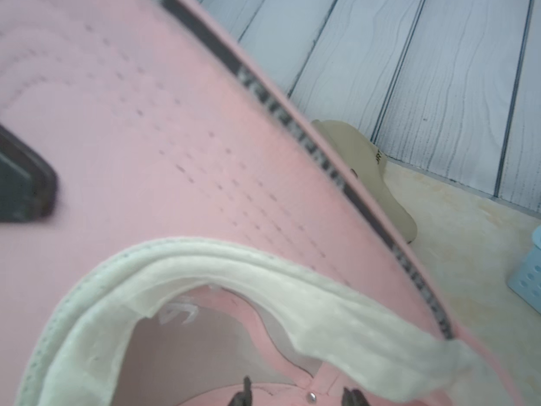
(1) Estimate depth: pixel <273, 236>.
(A) 7 cm (B) 11 cm
Solution: A
(2) Estimate depth: pixel <79, 47>.
(A) 2 cm (B) 7 cm (C) 1 cm (D) 4 cm
Solution: B
(3) Estimate depth: pixel <513, 242>.
(A) 56 cm (B) 37 cm
Solution: B
(4) Estimate depth: pixel <469, 121>.
(A) 43 cm (B) 71 cm
Solution: A
(5) Estimate depth: pixel <14, 286>.
(A) 10 cm (B) 21 cm (C) 4 cm (D) 2 cm
Solution: A
